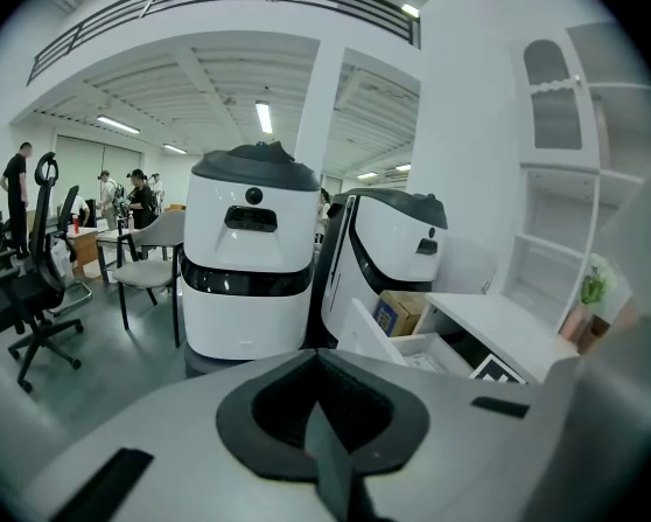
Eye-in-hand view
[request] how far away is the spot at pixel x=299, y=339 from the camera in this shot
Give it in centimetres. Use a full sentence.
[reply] The camera is separated from the spot at pixel x=299, y=339 by 78cm.
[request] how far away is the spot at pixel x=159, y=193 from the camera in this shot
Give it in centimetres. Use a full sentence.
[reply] The camera is separated from the spot at pixel x=159, y=193 by 317cm.
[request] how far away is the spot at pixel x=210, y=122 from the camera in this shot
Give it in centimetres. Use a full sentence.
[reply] The camera is separated from the spot at pixel x=210, y=122 by 260cm.
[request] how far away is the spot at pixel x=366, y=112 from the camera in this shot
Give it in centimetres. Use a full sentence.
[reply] The camera is separated from the spot at pixel x=366, y=112 by 226cm.
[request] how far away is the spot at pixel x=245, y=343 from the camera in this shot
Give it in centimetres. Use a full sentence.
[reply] The camera is separated from the spot at pixel x=245, y=343 by 63cm.
